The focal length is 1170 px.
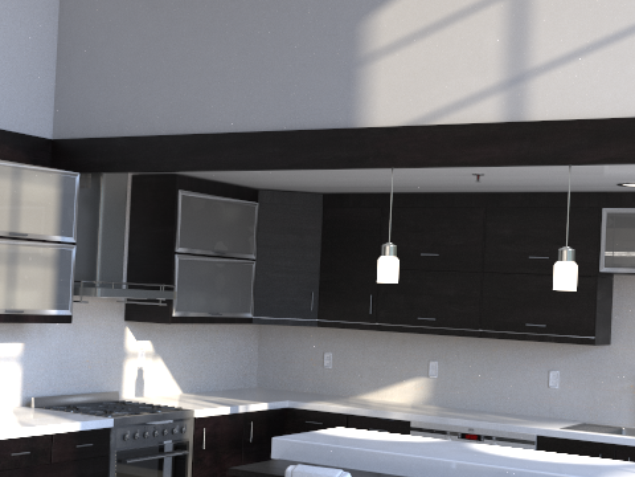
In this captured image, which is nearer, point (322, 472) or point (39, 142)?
point (322, 472)

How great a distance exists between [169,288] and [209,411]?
2.58 feet

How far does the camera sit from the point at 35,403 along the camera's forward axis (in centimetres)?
639

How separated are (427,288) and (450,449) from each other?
2.64m

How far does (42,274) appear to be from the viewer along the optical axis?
19.9 ft

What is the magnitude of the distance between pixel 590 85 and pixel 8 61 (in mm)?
3098

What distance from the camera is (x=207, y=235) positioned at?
7373 mm

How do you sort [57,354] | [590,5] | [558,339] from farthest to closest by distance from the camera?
[558,339] > [57,354] > [590,5]

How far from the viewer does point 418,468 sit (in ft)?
15.6

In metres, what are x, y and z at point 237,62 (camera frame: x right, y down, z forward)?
(-0.41, -0.90, 6.02)

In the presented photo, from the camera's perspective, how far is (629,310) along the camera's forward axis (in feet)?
23.9

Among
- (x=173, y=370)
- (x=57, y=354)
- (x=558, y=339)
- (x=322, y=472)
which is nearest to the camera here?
(x=322, y=472)

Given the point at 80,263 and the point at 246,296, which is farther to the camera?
the point at 246,296

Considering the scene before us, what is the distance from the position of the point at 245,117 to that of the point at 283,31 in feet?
1.54

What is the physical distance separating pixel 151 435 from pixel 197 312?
3.63 ft

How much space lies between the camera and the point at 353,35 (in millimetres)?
5695

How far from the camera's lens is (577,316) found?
23.3 feet

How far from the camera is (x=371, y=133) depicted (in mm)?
5585

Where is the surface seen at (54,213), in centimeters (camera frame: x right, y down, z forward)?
(-139, -13, 615)

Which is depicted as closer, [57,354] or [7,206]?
[7,206]

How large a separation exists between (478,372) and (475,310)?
1.75 feet

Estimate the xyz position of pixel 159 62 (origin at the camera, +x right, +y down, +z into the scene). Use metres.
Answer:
(-0.85, -0.94, 6.27)

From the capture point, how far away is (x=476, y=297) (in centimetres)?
742
